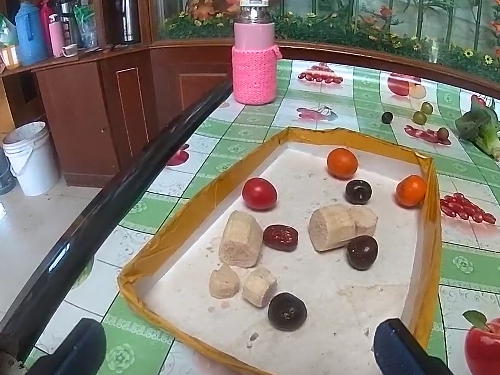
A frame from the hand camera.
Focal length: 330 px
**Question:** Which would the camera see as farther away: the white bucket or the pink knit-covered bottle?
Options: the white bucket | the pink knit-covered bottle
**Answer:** the white bucket

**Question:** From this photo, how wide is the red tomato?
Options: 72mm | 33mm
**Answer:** 33mm

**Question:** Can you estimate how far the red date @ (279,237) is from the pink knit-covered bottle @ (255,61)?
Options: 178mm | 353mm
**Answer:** 353mm

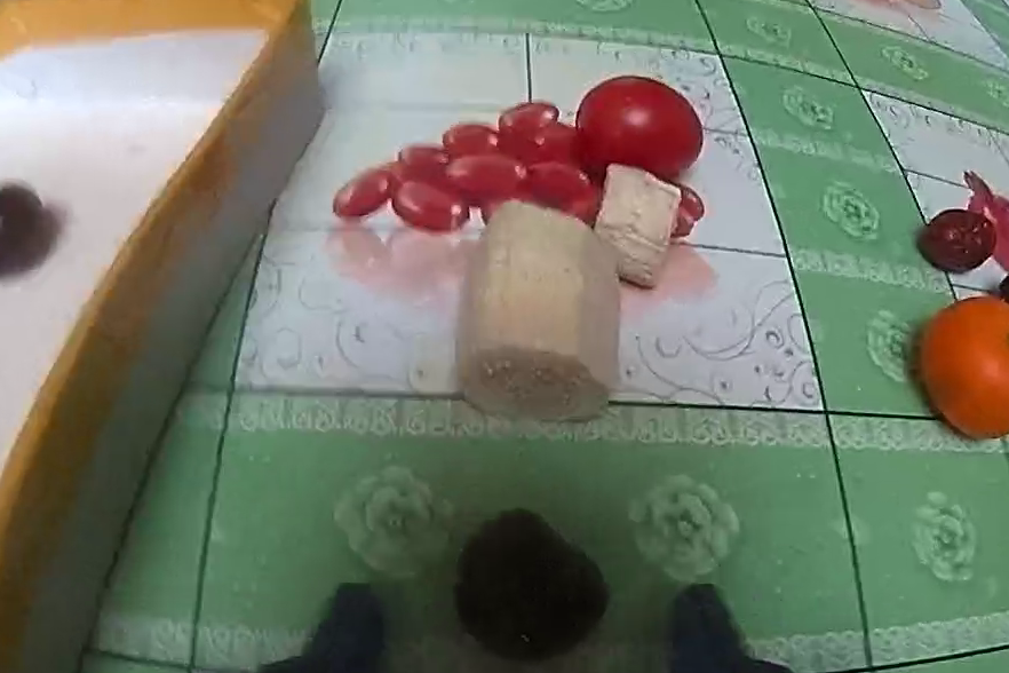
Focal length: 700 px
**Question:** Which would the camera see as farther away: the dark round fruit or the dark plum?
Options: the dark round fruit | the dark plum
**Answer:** the dark plum

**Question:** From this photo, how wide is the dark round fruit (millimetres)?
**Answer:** 27mm

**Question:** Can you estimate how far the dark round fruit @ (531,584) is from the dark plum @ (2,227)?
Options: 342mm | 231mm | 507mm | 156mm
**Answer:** 156mm

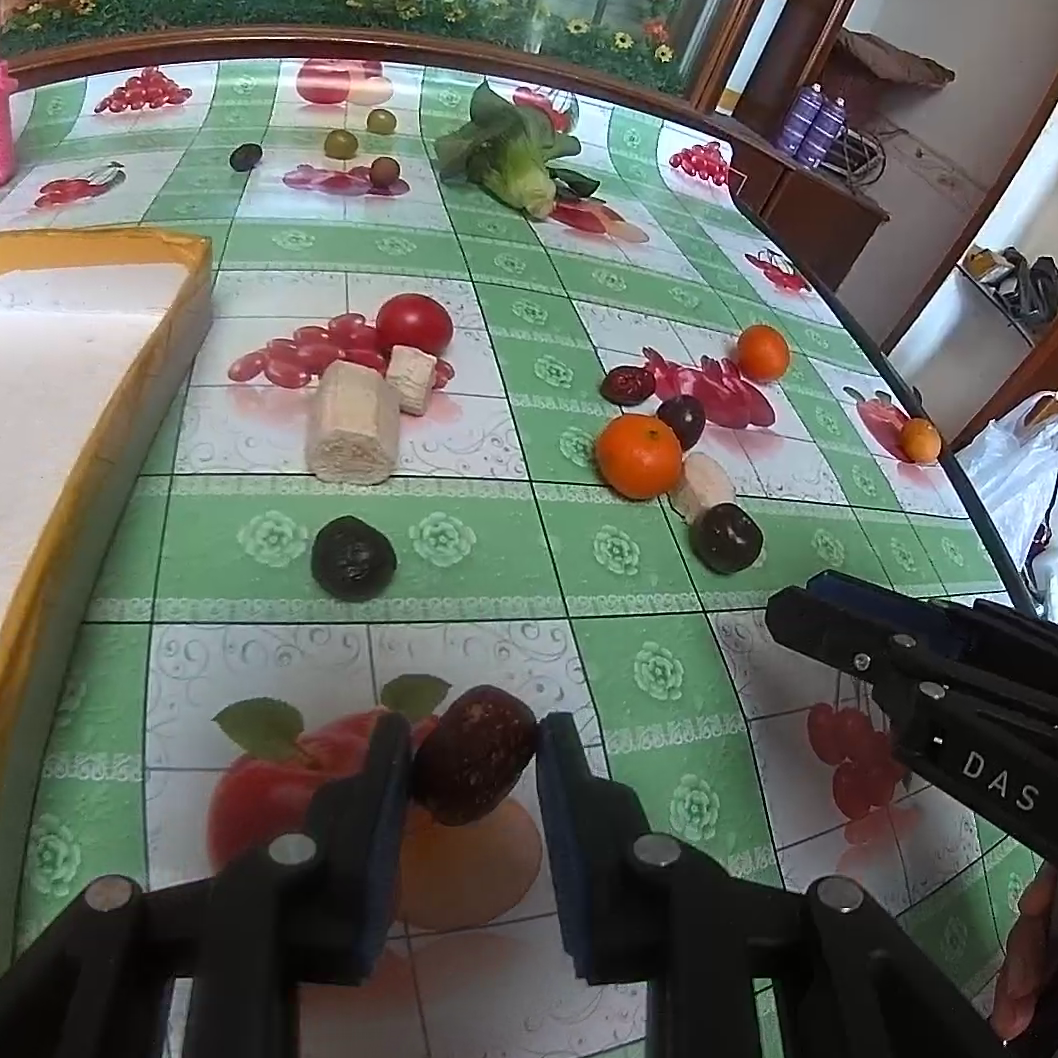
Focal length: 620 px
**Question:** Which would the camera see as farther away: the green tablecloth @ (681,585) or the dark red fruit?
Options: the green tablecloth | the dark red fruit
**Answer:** the green tablecloth

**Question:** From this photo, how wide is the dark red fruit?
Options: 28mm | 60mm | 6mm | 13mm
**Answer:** 28mm

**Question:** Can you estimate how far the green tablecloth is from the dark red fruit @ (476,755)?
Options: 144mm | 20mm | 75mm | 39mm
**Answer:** 144mm

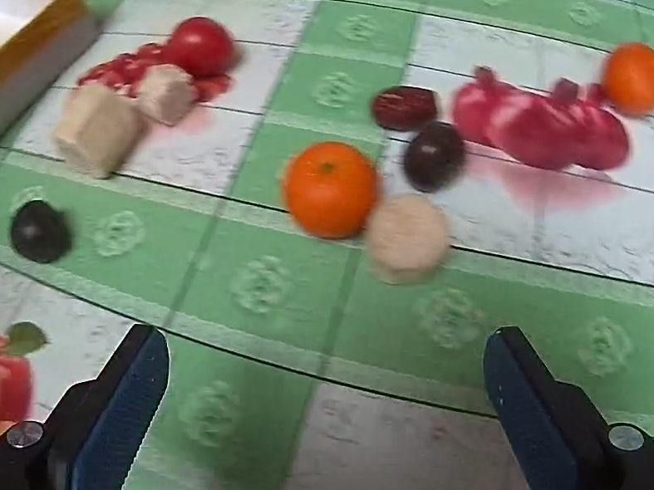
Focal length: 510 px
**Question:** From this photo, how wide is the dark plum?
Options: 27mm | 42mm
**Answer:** 27mm

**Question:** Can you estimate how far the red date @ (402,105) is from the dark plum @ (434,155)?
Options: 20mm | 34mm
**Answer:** 34mm

